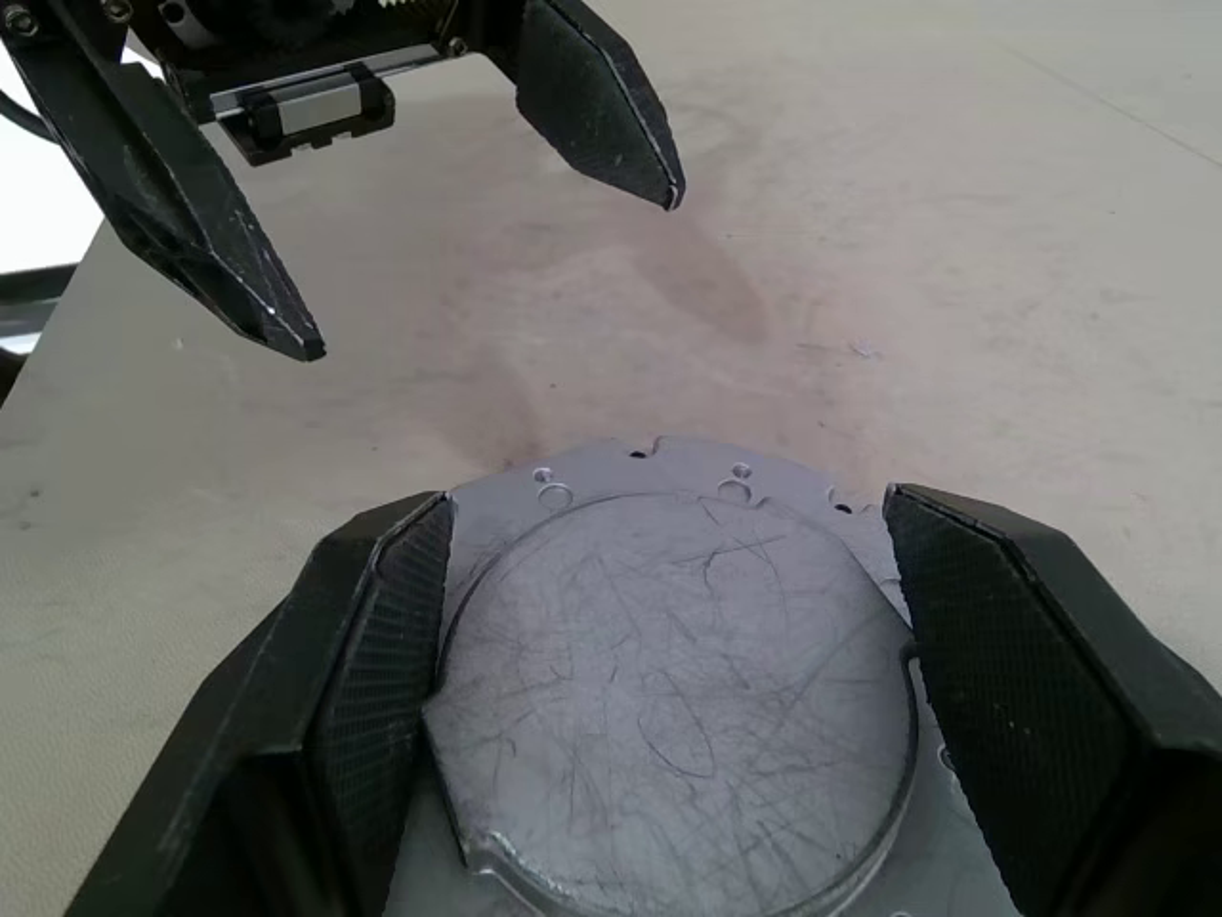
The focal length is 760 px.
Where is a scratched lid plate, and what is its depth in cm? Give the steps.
Position in the image: (673, 726)
Opposite edges: (440, 691), (907, 691)
Apparent span = 907 − 440 = 467 px
Physical span ≈ 5.2 cm
Distance from the camera = focal length × physical span / apparent span = 760 × 5.2 / 467 = 8.5 cm
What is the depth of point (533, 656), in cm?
8.5
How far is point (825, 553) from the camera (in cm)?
9.6
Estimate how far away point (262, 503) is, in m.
0.165
